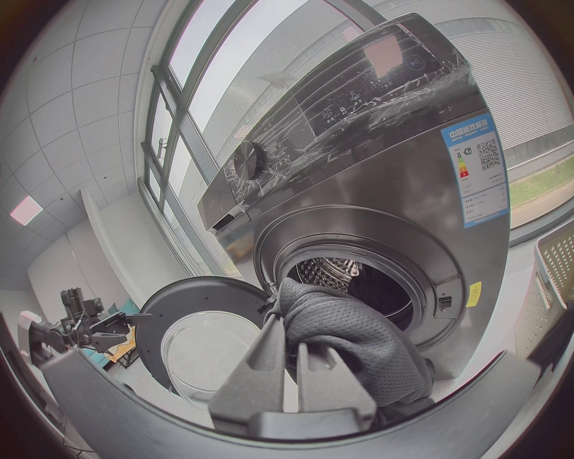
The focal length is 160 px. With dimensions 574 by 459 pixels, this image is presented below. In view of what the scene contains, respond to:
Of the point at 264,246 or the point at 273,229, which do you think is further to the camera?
the point at 264,246

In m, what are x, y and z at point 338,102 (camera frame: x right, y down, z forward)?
(0.053, -0.132, 0.128)

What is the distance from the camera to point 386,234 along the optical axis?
18.1cm

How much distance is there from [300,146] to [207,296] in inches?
14.73

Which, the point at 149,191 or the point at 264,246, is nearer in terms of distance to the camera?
the point at 264,246

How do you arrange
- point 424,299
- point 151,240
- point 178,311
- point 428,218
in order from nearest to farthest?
point 428,218 < point 424,299 < point 178,311 < point 151,240

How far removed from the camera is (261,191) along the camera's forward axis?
24.3cm

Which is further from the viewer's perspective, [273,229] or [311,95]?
[273,229]

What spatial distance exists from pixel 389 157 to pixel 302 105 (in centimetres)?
11.4

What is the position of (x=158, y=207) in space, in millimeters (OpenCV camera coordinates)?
(-3058, -507, 3014)

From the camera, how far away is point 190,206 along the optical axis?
2.067 m

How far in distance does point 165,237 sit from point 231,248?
146.86 inches

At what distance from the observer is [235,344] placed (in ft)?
0.982

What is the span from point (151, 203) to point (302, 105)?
13.824 ft

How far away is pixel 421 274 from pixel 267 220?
0.264 metres

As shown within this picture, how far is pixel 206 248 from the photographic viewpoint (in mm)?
2408

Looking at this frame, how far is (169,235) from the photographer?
9.943 feet

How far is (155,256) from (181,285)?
12.185ft

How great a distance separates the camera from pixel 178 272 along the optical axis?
307.5 cm

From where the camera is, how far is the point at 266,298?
1.324 feet

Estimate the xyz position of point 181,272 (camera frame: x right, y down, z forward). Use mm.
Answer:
(-2465, 1000, 3118)

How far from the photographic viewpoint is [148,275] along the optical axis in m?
2.522

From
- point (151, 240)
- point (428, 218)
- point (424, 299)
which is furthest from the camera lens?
point (151, 240)
